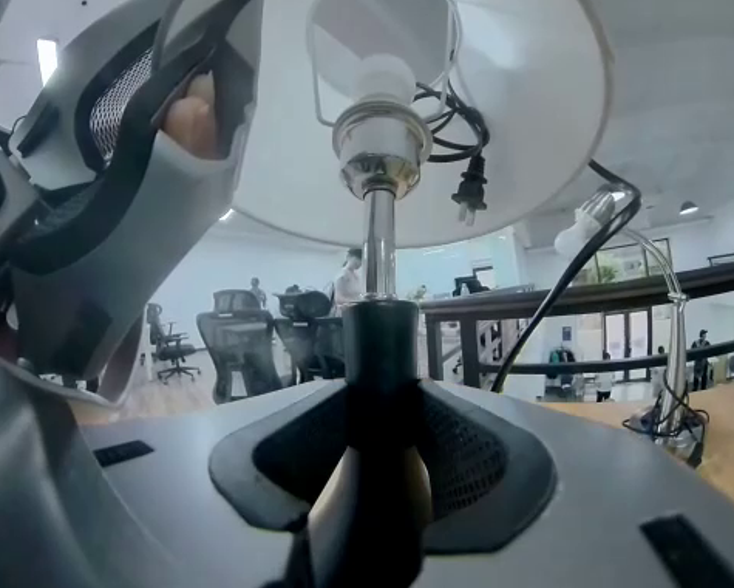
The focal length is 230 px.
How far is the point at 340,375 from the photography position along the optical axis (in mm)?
1333

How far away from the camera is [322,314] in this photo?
1.193 metres

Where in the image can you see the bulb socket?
[380,143]

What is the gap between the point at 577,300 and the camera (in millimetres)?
514

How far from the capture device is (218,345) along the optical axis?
133.1 cm

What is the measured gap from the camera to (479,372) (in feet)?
2.403

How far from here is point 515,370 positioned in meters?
0.665

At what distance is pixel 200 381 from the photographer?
2.905m

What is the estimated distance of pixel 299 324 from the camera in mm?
1252
